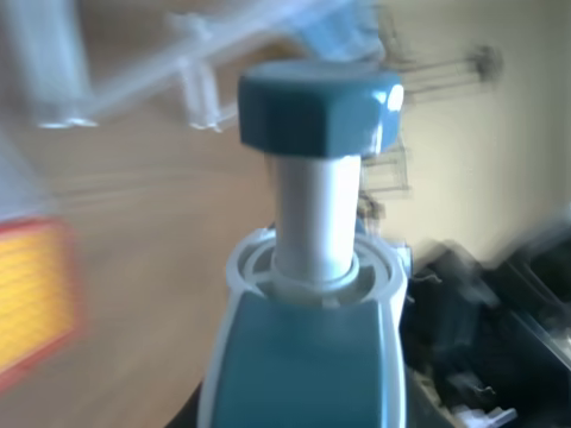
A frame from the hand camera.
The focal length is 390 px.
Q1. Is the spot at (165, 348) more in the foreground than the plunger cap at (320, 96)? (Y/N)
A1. N.

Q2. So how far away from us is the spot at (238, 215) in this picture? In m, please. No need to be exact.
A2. I'd say 0.84m.

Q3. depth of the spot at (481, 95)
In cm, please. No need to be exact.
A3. Somewhere near 307cm.

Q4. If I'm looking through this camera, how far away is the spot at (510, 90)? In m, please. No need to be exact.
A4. Close to 3.06m.

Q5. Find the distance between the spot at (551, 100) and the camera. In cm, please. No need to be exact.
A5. Close to 306cm.

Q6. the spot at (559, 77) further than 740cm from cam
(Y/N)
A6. N.

